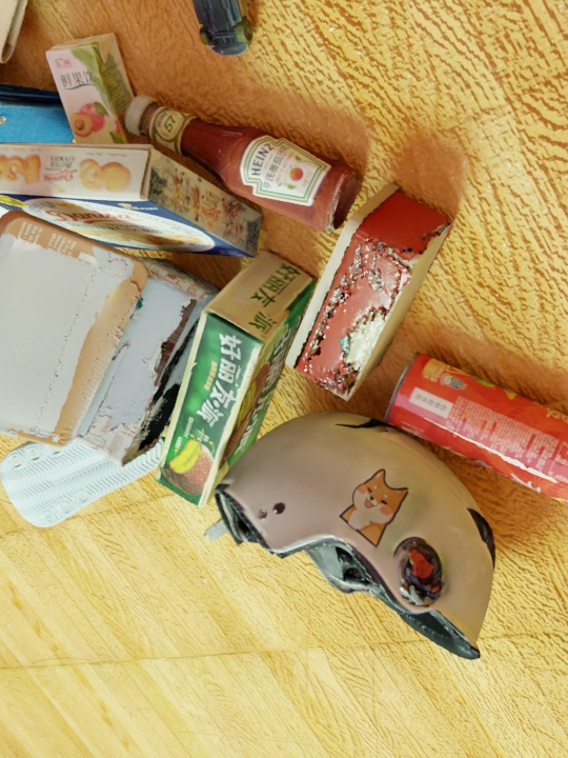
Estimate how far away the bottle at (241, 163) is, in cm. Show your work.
Edge pixels: (126, 108), (352, 205)
Physical span parallel to the image plane ≈ 20.3 cm
Span in the image = sqrt((352 - 126)^2 + (205 - 108)^2) = 246 px
Focal length ≈ 970 px
Distance from the camera = focal length * physical span / span in the image = 970 * 20.3 / 246 = 80.0 cm
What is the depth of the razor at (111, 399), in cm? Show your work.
Edge pixels: (54, 440), (175, 365)
Physical span parallel to the image plane ≈ 15.2 cm
Span in the image = sqrt((175 - 54)^2 + (440 - 365)^2) = 142 px
Distance from the camera = focal length * physical span / span in the image = 970 * 15.2 / 142 = 103.8 cm
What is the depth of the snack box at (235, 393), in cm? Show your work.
Edge pixels: (276, 255), (182, 497)
Physical span parallel to the image plane ≈ 24.5 cm
Span in the image = sqrt((276 - 182)^2 + (497 - 255)^2) = 260 px
Distance from the camera = focal length * physical span / span in the image = 970 * 24.5 / 260 = 91.4 cm
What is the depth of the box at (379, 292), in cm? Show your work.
Edge pixels: (414, 198), (316, 384)
Physical span parallel to the image plane ≈ 17.2 cm
Span in the image = sqrt((414 - 316)^2 + (384 - 198)^2) = 210 px
Distance from the camera = focal length * physical span / span in the image = 970 * 17.2 / 210 = 79.4 cm
